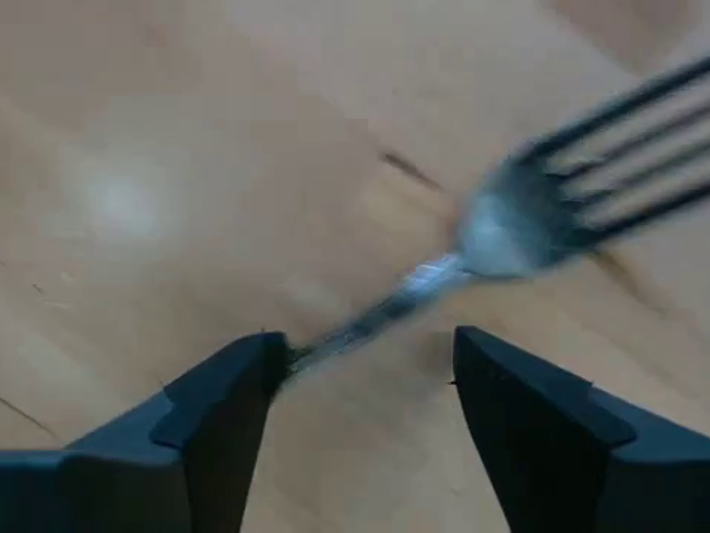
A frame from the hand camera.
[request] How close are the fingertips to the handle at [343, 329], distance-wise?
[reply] 0.7 cm
